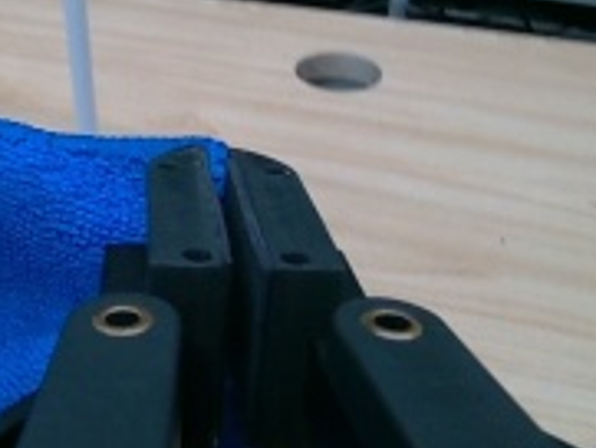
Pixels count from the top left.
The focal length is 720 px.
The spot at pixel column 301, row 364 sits 3.2 inches from the camera.
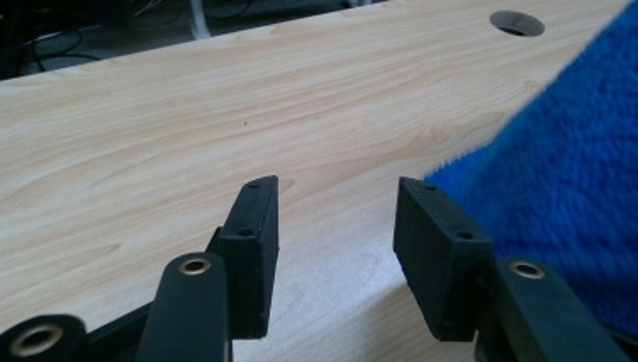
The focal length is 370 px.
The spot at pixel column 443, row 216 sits 3.3 inches from the camera.
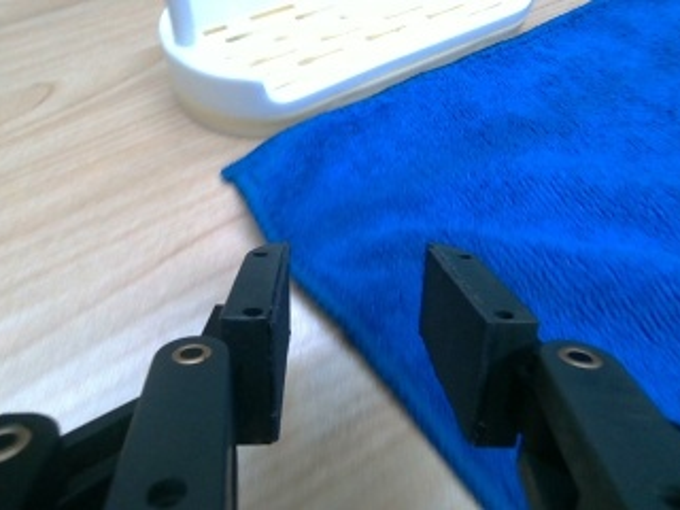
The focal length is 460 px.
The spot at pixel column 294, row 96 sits 6.1 inches from the camera.
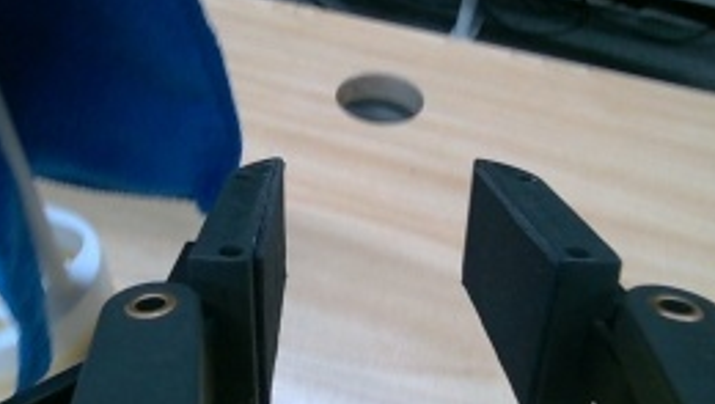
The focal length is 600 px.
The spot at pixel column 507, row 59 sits 15.0 inches from the camera.
